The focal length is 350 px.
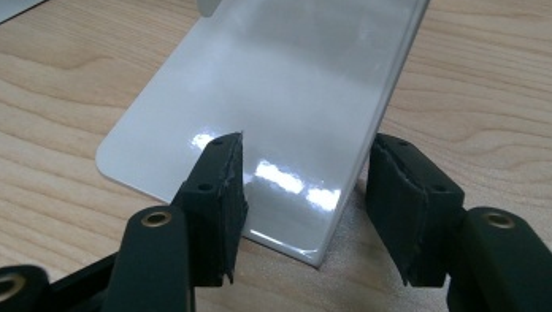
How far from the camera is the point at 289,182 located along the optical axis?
11.4cm

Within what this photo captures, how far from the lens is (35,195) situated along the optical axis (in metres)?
0.116

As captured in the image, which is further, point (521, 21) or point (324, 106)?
point (521, 21)

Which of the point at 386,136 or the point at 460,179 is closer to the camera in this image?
the point at 386,136

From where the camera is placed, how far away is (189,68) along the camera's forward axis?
140 mm

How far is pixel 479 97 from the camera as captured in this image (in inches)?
5.10

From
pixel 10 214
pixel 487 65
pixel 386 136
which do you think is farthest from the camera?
pixel 487 65

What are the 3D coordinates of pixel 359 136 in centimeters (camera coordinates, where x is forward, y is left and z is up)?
(12.1, -2.9, 0.7)

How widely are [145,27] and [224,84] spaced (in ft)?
0.175

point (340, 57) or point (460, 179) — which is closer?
point (460, 179)

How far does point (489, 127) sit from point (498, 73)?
28 millimetres

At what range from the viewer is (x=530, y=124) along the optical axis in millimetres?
123

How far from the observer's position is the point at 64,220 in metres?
0.111

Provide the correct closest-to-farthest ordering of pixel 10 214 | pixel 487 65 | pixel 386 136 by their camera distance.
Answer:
pixel 386 136 < pixel 10 214 < pixel 487 65

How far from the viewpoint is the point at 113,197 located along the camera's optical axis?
4.51 inches

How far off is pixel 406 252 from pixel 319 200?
0.132 ft

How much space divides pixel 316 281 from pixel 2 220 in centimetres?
10.2

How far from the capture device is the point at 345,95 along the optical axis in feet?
0.428

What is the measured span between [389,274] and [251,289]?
0.131ft

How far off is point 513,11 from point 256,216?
0.482 ft

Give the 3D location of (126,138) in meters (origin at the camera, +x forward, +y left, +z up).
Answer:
(0.125, 0.054, 0.006)

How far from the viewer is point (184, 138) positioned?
0.123 meters

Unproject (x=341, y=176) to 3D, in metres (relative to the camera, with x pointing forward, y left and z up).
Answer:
(0.114, -0.022, -0.007)
